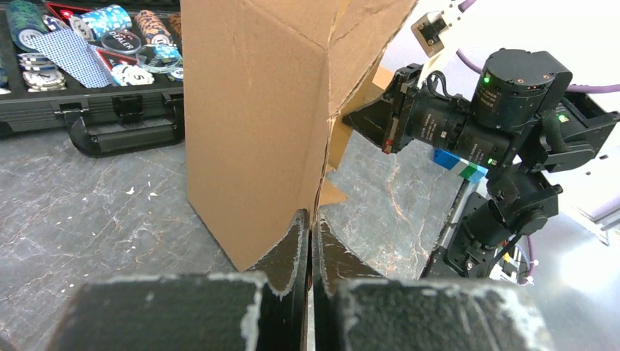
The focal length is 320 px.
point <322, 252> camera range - 91 mm
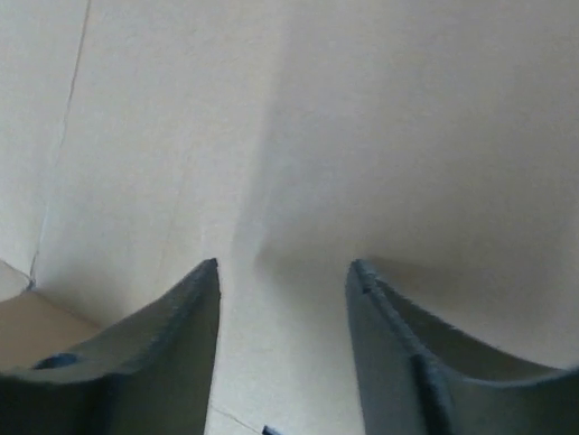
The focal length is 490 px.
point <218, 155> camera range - 166 mm
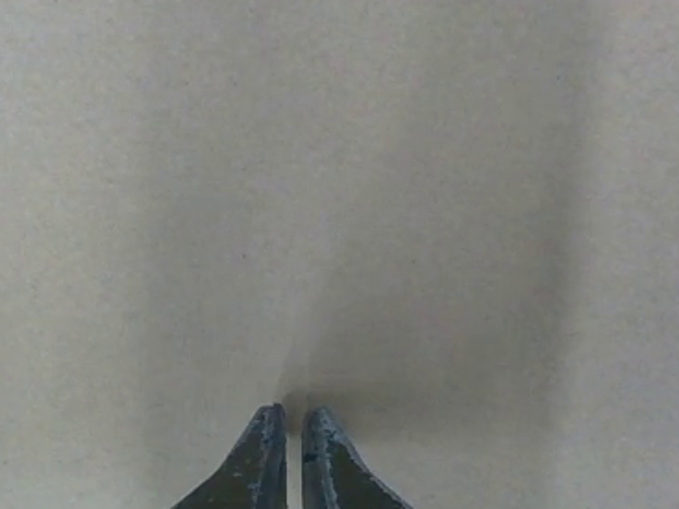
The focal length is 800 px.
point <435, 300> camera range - 146 mm
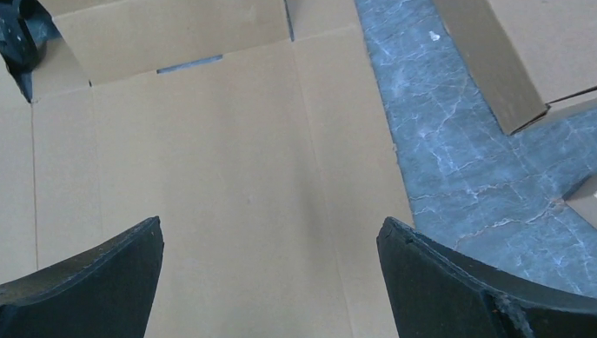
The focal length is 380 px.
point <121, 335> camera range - 103 mm
